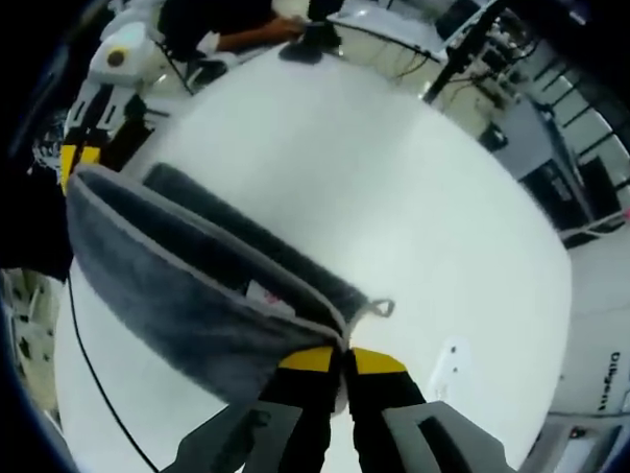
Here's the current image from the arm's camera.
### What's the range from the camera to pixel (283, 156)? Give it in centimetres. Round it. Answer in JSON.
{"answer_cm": 29}

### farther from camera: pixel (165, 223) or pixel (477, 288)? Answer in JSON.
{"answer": "pixel (477, 288)"}

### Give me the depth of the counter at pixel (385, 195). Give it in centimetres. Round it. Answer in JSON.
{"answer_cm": 29}

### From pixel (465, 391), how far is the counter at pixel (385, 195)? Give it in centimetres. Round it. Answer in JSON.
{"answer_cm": 32}

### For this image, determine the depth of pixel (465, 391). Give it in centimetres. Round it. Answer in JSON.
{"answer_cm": 21}

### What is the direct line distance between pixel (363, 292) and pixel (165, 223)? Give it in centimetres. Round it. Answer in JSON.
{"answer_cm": 21}

